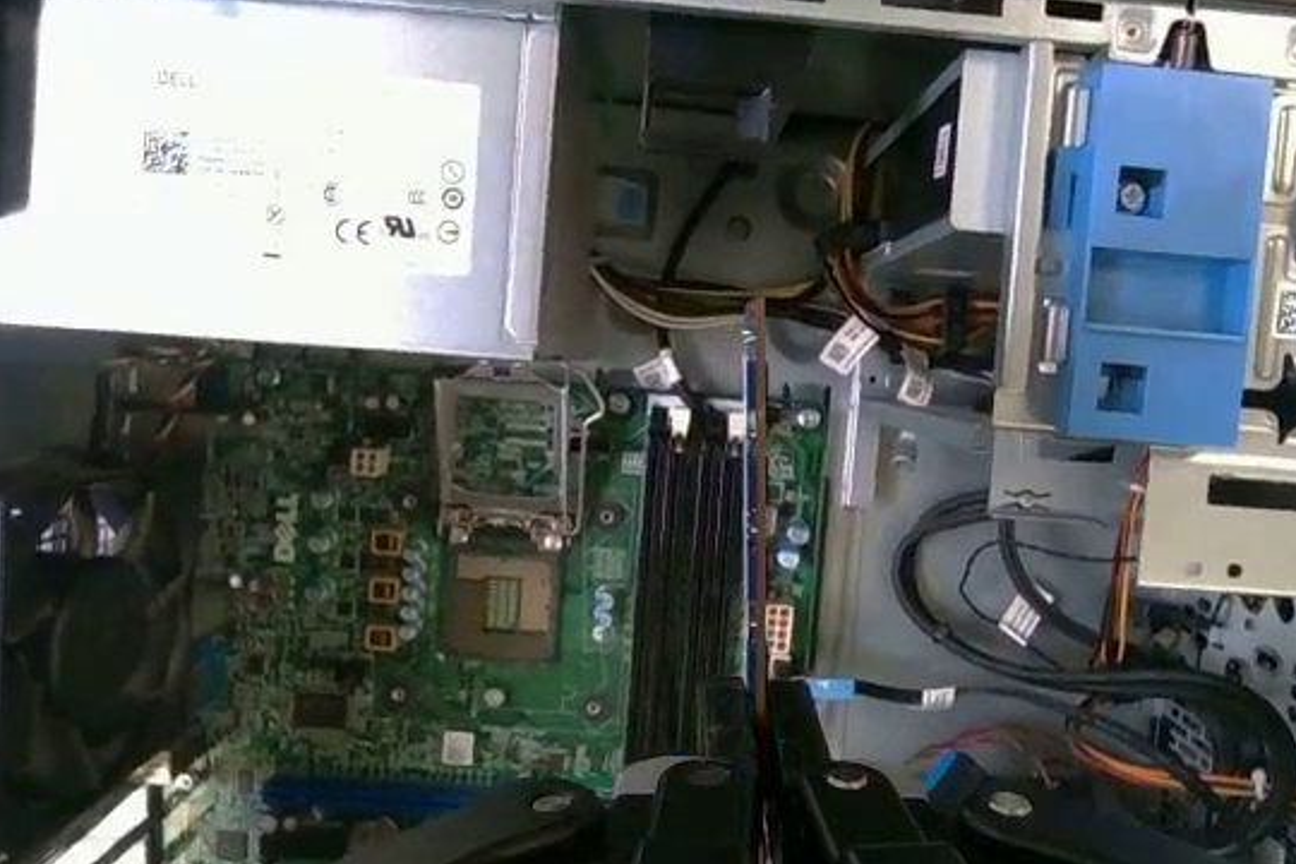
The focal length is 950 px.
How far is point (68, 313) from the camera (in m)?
0.213
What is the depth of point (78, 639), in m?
0.251
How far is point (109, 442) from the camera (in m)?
0.292
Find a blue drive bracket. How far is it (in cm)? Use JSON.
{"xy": [1158, 250], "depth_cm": 20.6}
